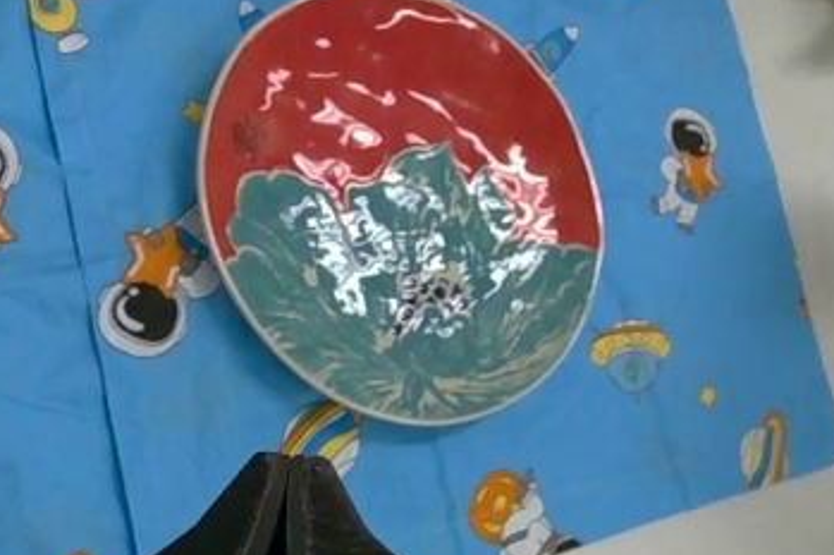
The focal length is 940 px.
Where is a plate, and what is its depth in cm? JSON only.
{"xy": [397, 187], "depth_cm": 45.8}
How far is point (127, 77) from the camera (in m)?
0.420
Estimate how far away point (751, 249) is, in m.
0.558
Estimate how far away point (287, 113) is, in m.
0.434
